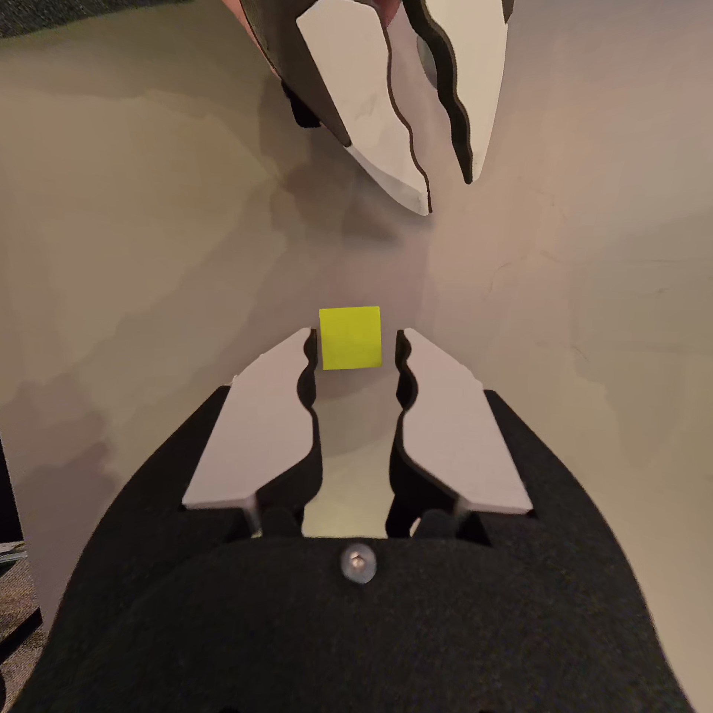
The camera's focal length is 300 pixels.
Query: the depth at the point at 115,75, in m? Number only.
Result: 0.175
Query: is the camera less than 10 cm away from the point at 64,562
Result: No.
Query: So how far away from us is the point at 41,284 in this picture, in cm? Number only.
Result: 18.5
